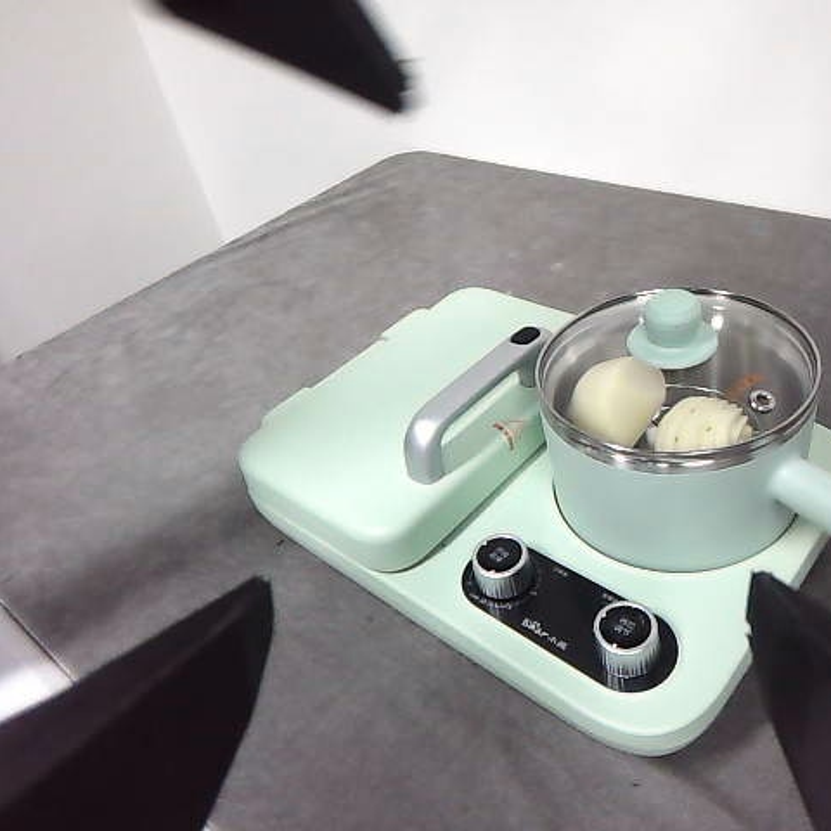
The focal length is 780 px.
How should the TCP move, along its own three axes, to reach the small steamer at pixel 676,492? Right: 8.6 cm; down: 11.1 cm; forward: 25.5 cm.
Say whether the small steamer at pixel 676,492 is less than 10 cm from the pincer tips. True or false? False.
